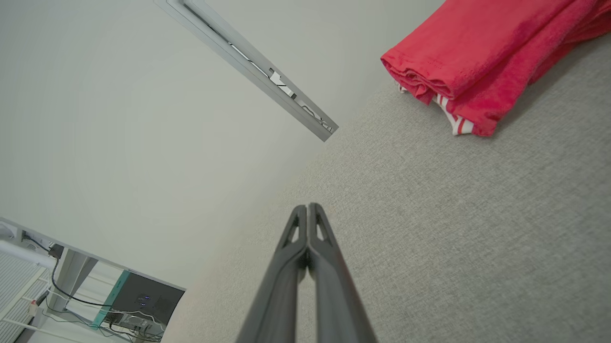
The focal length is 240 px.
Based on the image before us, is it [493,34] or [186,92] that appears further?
[186,92]

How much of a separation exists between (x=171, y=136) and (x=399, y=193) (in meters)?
0.715

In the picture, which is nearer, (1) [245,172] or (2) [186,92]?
(2) [186,92]

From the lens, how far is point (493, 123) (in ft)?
0.539

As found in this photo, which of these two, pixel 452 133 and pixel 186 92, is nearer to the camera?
pixel 452 133

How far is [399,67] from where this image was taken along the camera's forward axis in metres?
0.244

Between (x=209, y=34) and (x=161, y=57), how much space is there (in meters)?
0.140

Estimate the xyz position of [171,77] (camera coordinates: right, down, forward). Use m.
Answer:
(-0.354, -0.300, 0.618)

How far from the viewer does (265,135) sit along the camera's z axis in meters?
0.729

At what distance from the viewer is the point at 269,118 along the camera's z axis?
27.64 inches

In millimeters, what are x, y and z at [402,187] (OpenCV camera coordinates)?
(88, -2, 212)

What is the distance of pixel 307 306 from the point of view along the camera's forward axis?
225 millimetres

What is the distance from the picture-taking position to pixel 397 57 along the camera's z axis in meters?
0.254

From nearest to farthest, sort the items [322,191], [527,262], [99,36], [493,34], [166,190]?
[527,262]
[493,34]
[322,191]
[99,36]
[166,190]

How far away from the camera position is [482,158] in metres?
0.170

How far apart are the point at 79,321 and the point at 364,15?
200.1 cm

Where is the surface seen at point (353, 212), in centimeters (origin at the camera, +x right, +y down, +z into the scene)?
(5.0, 2.3, 24.4)

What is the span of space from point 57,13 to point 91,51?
0.324ft

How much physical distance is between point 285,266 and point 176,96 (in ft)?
2.397

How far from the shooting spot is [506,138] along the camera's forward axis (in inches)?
6.48

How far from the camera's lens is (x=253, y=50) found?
0.605m

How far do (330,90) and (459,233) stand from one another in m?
0.607

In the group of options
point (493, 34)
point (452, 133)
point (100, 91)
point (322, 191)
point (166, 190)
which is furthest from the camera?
point (166, 190)
